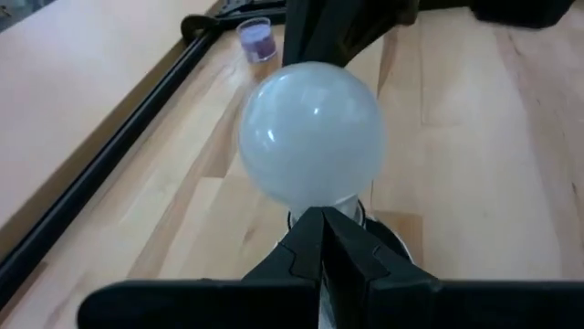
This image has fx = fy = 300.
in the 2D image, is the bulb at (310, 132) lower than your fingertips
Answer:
No.
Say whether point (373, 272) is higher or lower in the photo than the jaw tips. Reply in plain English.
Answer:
In the photo, point (373, 272) appears lower than the jaw tips.
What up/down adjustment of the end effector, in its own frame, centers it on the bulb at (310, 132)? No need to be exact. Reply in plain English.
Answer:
The up/down move of the end effector in its own frame that lines it up with the bulb at (310, 132) is 3 cm up.
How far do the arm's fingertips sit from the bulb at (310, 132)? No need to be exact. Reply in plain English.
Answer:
The straight-line distance between the gripper tips and the bulb at (310, 132) is 3 cm.
